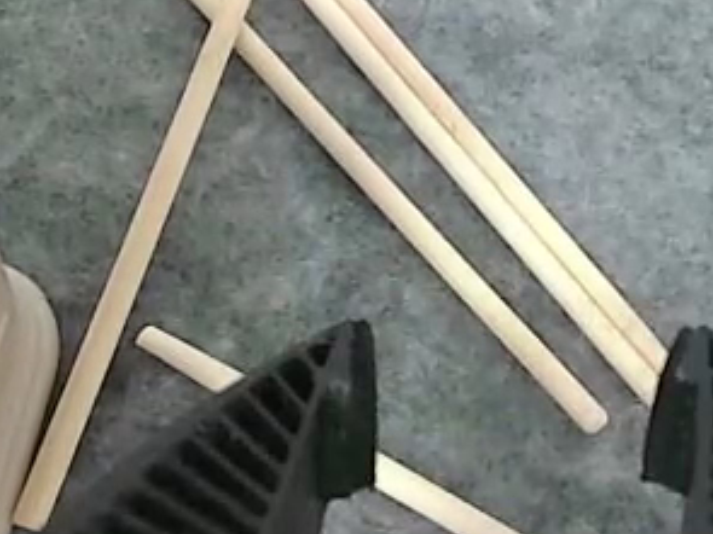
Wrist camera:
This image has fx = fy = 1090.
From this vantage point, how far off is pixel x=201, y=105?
roughly 9 in

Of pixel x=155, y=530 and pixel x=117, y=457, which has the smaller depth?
pixel x=155, y=530

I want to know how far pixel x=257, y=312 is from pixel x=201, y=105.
roughly 2 in

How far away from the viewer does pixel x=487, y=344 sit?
roughly 9 in

